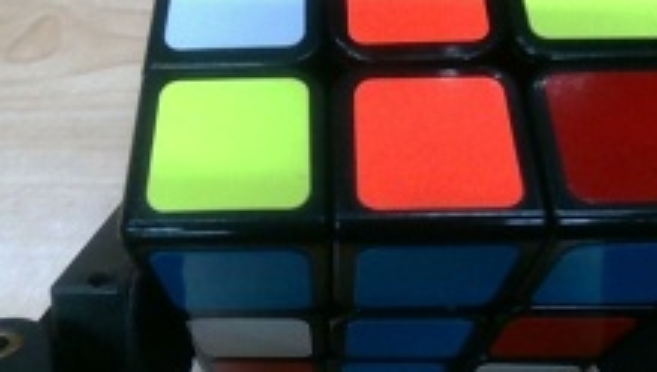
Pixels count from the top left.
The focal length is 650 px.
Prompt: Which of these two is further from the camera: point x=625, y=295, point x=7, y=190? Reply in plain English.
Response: Checking point x=625, y=295 against point x=7, y=190, the farther from the camera turns out to be point x=7, y=190.

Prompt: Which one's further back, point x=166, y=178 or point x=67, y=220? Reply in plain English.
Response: Of point x=166, y=178 and point x=67, y=220, the one with the larger depth is point x=67, y=220.

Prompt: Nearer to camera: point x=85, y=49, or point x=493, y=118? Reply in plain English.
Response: Of point x=493, y=118 and point x=85, y=49, the one nearer the lens is point x=493, y=118.

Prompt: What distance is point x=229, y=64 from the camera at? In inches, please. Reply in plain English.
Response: The range from the camera to point x=229, y=64 is 2.5 in.

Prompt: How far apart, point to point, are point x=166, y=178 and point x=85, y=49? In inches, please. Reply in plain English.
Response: From point x=166, y=178 to point x=85, y=49 it is 4.1 in.

